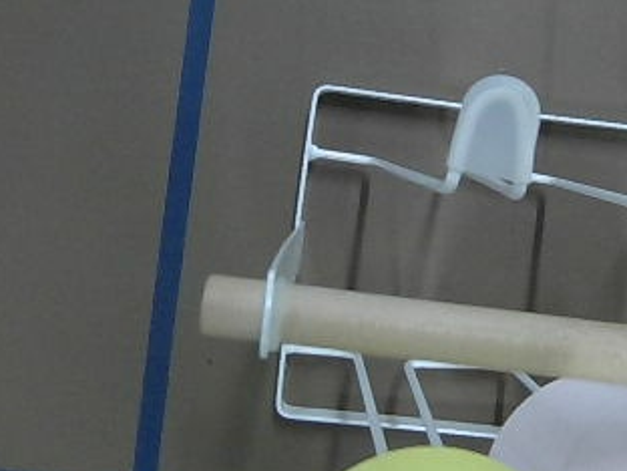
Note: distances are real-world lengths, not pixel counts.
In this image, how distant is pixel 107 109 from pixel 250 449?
0.490 feet

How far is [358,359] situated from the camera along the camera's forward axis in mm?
378

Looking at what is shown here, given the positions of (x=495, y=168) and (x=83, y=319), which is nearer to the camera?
(x=495, y=168)

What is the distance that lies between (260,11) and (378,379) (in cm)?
15.7

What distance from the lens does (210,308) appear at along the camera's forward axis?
0.208 meters

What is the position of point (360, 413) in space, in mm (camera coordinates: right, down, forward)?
(19, 71, 380)

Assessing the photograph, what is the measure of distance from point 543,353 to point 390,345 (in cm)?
3.4

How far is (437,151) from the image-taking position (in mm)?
374

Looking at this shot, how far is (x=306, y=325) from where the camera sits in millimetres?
208

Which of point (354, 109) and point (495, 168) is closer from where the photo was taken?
point (495, 168)

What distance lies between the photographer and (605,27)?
1.214 ft

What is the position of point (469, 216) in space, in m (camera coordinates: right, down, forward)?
(0.063, -0.008, 0.375)

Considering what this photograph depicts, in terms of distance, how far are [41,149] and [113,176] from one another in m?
0.031

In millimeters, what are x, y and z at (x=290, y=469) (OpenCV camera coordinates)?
(-9, 95, 387)

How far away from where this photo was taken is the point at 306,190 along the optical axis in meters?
0.375

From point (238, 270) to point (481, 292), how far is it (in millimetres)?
99

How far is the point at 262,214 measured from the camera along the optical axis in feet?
1.248

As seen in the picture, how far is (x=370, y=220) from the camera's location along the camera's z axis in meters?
0.376

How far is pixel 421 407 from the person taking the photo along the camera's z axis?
378 millimetres

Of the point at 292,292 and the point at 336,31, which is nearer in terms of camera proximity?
the point at 292,292

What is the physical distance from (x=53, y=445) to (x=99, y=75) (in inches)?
5.92
